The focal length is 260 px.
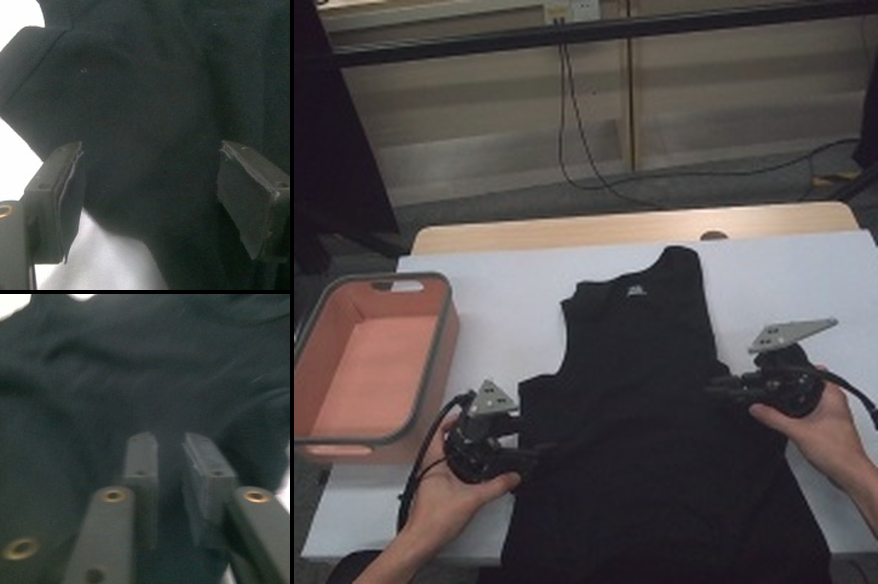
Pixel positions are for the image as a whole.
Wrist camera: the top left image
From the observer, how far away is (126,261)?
0.118 m

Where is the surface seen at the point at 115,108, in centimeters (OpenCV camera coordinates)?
(-1.5, -1.8, 12.7)

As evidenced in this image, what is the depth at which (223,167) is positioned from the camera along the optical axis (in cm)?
9.9

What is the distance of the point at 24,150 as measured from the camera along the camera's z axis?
126 mm

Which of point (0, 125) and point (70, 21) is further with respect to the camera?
point (70, 21)

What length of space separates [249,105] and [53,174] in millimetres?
104

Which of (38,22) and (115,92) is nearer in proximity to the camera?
(115,92)

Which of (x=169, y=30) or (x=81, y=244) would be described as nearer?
(x=81, y=244)

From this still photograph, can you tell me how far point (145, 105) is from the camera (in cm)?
12.9

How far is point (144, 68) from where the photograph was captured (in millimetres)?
140

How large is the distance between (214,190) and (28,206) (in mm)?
77

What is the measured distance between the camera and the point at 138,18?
160mm

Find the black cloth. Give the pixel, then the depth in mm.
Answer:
(172, 91), 135 mm

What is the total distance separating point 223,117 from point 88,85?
0.227ft

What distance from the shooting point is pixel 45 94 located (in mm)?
126

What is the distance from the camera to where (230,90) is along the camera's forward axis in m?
0.139

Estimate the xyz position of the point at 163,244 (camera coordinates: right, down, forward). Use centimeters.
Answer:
(0.7, 3.9, 10.3)
